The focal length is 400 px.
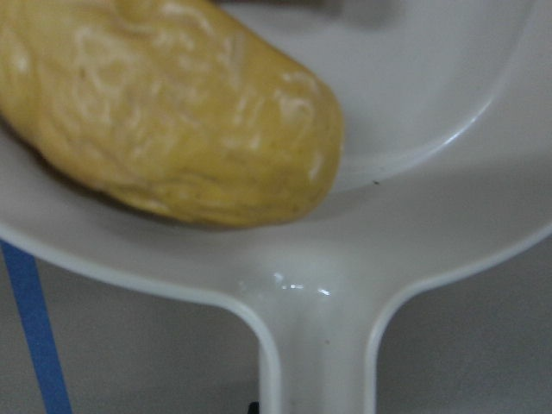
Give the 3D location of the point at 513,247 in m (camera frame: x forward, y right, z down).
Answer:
(0.114, 0.067, 0.011)

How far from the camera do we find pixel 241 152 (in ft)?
0.31

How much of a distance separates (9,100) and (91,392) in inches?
5.34

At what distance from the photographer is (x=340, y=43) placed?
150 millimetres

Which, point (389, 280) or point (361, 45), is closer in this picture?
point (389, 280)

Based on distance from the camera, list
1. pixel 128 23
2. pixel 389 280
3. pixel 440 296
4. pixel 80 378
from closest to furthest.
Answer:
1. pixel 128 23
2. pixel 389 280
3. pixel 80 378
4. pixel 440 296

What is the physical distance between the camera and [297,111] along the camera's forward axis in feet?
0.32

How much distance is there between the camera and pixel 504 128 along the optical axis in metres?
0.15

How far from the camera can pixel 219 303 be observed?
0.311 feet

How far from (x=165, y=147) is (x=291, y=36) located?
0.08 metres

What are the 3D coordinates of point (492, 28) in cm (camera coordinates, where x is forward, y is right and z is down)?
(16.0, 8.7, -7.3)

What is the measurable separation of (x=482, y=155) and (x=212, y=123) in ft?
0.34

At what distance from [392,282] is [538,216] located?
0.05 metres

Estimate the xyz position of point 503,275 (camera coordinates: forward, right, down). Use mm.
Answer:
(205, 116, 34)

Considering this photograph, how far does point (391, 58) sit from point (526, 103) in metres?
0.05

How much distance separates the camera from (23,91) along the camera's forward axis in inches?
3.56

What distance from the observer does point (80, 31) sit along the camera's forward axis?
0.09 m

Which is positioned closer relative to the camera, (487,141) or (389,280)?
(389,280)

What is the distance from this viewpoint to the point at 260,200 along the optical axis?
0.10 meters

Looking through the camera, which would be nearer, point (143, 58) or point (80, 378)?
point (143, 58)

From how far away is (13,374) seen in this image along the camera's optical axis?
0.541 ft

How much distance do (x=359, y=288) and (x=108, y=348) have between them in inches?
4.63

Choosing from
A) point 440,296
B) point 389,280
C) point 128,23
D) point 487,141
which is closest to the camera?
point 128,23
